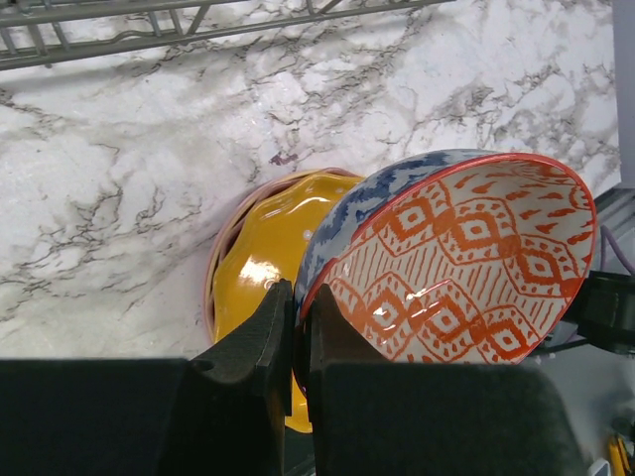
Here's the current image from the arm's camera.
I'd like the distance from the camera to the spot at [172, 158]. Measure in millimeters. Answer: 284 mm
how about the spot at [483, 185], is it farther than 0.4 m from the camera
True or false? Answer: false
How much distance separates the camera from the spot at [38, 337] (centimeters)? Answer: 25.5 cm
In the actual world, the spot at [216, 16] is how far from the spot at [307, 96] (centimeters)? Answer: 9.1 cm
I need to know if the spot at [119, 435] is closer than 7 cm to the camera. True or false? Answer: true
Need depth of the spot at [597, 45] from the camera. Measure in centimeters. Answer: 55.8 cm
